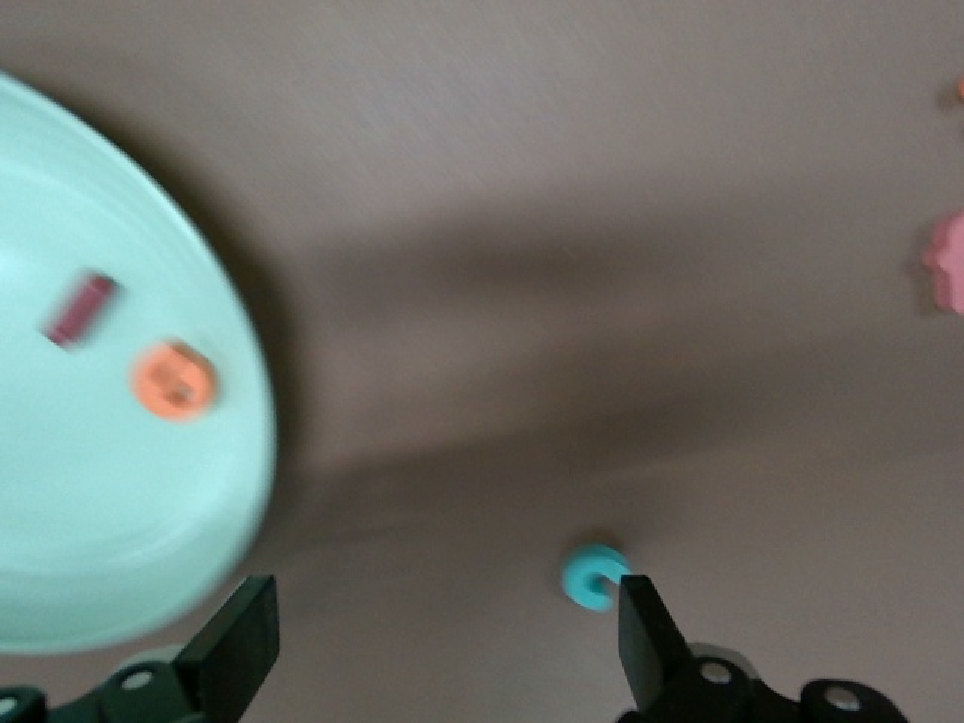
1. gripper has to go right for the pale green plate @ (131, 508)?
Nope.
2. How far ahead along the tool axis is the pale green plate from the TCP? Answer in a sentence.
The approach-axis offset between the TCP and the pale green plate is 48 mm.
